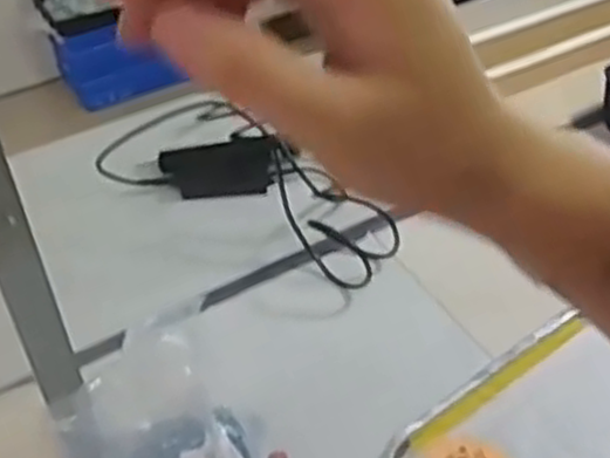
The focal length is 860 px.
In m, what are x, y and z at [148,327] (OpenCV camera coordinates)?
(-0.143, 0.091, 0.859)

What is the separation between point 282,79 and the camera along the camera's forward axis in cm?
19.9

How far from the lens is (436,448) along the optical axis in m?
0.86

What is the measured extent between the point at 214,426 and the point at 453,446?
225mm

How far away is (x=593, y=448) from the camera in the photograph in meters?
0.84

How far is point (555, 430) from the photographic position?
2.829 feet

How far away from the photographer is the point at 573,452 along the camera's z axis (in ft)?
2.80

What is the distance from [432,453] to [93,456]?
0.31 m

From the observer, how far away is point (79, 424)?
772mm

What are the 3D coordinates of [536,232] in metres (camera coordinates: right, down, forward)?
(0.069, 0.001, 0.250)

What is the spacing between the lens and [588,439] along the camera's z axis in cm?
84.2

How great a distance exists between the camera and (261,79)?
200 millimetres

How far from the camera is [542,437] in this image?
86.9cm

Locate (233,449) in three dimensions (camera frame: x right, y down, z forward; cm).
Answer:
(-6.1, 20.1, 83.7)

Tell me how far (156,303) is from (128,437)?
23.8 cm

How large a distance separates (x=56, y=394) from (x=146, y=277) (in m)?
0.27
